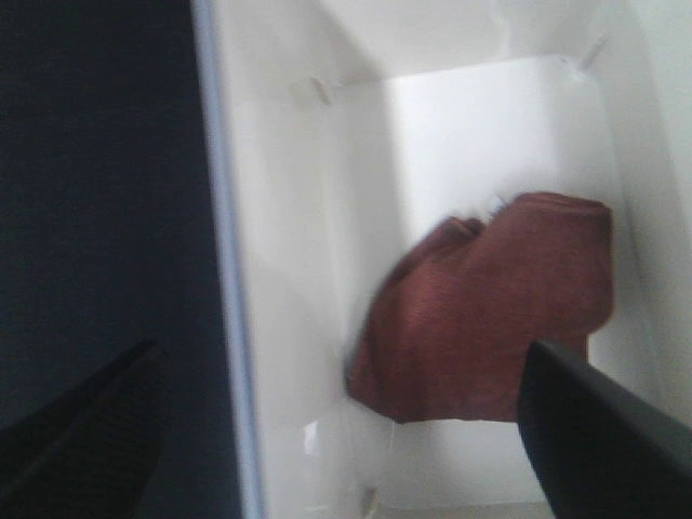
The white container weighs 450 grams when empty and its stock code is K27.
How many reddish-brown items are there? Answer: One
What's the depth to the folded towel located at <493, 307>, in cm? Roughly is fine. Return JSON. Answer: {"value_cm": 38}
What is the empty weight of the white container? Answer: The white container weighs 450 grams when empty.
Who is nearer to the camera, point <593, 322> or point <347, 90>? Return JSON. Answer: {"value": "point <593, 322>"}
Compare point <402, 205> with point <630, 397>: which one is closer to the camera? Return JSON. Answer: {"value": "point <630, 397>"}
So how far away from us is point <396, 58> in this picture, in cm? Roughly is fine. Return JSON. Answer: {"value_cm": 41}
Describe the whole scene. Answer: A reddish-brown piece of what looks like cloth lies crumpled or folded at the bottom of a white container. The area to the left of the container is very dark. Blurry black shapes, likely the gripper's fingers, reach in from the bottom corners.
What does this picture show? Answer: It shows a view down into a white container holding a reddish-brown, cloth-like item, with dark gripper fingers at the lower corners.
